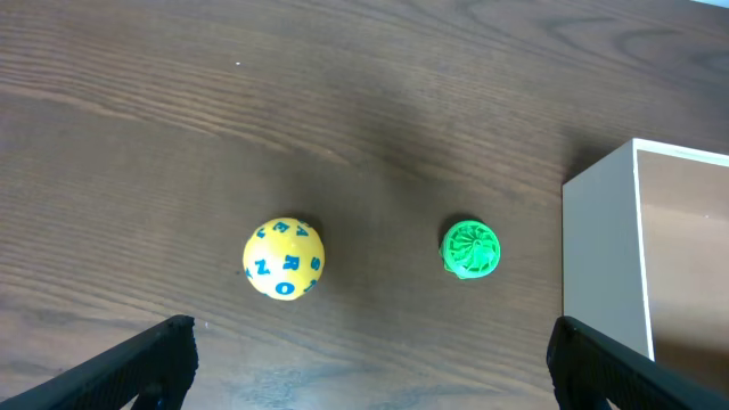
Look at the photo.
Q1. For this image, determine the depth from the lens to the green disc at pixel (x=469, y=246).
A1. roughly 32.7 cm

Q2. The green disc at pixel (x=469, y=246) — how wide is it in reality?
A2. roughly 5.1 cm

